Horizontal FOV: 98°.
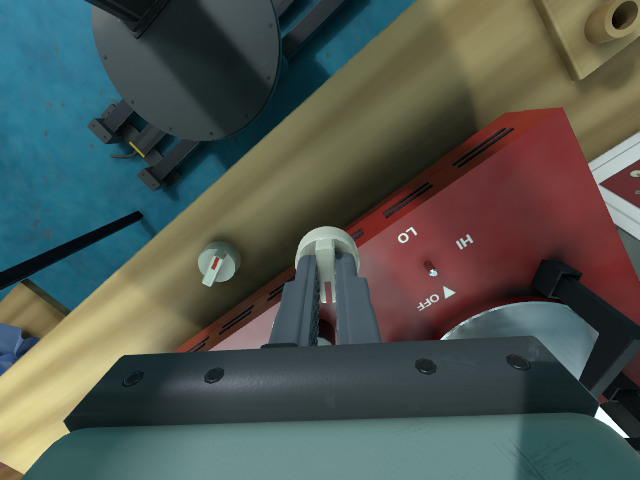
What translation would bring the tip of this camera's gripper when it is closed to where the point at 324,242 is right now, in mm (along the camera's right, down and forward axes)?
(-2, -15, -12)

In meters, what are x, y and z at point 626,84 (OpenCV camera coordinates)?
(0.240, -0.122, 0.220)

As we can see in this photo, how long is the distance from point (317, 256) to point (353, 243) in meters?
0.029

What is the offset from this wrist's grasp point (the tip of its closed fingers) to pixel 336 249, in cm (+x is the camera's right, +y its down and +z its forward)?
(0.5, -1.1, -0.4)

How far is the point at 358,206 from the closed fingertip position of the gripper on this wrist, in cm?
11.6

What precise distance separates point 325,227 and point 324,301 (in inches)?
1.71

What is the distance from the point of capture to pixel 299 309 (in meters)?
0.111

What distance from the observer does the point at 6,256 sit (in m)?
1.119

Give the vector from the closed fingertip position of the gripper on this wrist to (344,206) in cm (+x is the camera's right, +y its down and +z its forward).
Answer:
(1.9, -4.8, 10.0)

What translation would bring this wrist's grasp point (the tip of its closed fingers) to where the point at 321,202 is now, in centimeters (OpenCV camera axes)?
(-0.3, -5.2, 10.0)

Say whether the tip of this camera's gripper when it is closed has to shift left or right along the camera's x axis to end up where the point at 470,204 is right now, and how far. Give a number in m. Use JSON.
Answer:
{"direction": "right", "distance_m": 0.097}

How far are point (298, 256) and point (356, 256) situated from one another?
0.109 feet

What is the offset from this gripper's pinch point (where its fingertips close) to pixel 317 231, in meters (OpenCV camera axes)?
(-0.006, -0.022, 0.002)

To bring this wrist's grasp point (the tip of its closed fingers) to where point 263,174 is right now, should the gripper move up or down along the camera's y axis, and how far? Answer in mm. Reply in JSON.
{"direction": "up", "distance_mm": 76}

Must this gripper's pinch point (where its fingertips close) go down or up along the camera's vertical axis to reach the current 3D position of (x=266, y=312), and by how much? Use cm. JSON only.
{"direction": "down", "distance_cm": 4.2}

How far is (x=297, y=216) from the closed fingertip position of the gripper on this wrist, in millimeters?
115

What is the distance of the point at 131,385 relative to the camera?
0.222ft

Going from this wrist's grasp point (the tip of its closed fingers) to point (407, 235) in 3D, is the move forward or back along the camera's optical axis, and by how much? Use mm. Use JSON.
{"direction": "forward", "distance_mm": 35}

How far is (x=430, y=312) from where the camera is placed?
222 mm

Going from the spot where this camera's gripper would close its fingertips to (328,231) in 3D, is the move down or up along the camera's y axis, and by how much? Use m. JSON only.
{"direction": "up", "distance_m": 0.022}
